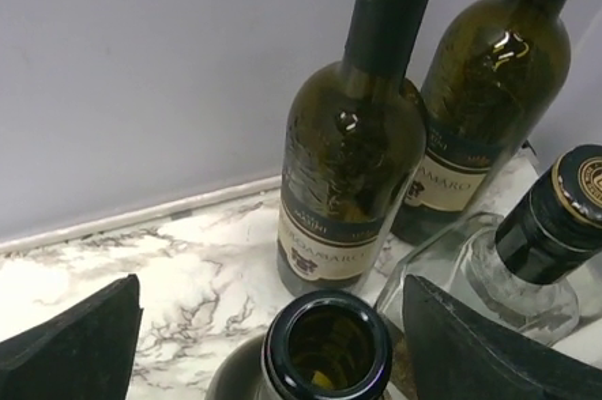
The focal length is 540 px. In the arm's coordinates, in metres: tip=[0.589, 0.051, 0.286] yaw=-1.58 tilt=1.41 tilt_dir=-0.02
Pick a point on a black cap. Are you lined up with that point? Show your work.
Black cap: at (575, 207)
Going straight down, the gripper lands at: (268, 354)
Error right in the image ~ 0.087 m
Error up in the image ~ 0.020 m
Image right, in the arm's axes = (cos(yaw), sin(yaw)) = (cos(-1.58), sin(-1.58)) = (-0.009, -1.000)
Image up, in the arm's axes = (-sin(yaw), cos(yaw)) = (1.000, -0.009)
Move = error right * image right + error up * image up = 0.087 * (-0.009, -1.000) + 0.020 * (1.000, -0.009) = (0.019, -0.087) m
Goal = tip + move = (0.589, 0.051) + (0.019, -0.087) = (0.608, -0.036) m
Length of the move = sqrt(0.019**2 + (-0.087)**2) = 0.089 m
Lined up (within 0.02 m)? 0.089 >= 0.02, so no
